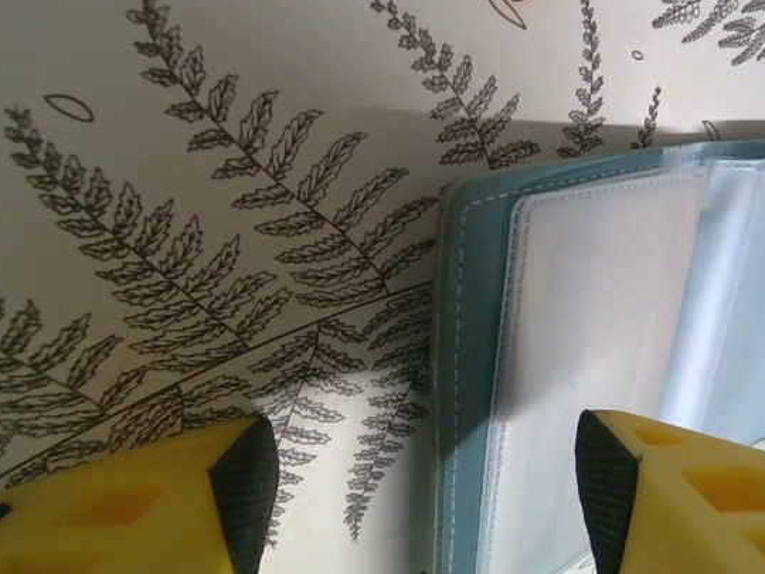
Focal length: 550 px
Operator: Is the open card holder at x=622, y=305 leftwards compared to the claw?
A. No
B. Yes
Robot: A
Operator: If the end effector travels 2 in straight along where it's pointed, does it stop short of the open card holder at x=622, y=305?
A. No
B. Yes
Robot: A
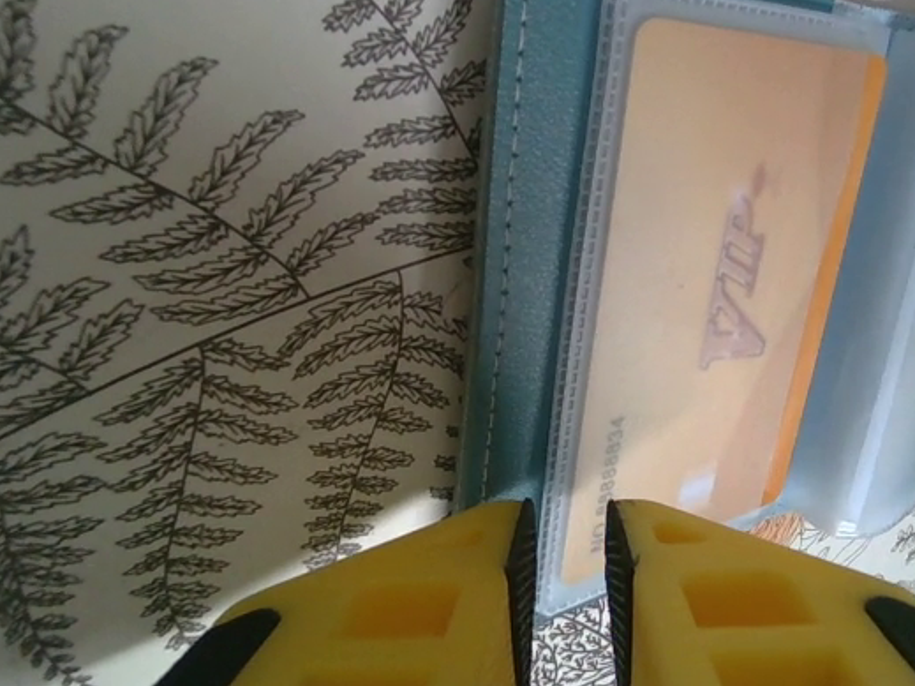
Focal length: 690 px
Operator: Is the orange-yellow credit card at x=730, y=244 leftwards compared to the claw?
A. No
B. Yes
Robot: A
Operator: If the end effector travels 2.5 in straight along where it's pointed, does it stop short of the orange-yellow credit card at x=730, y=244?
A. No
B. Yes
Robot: A
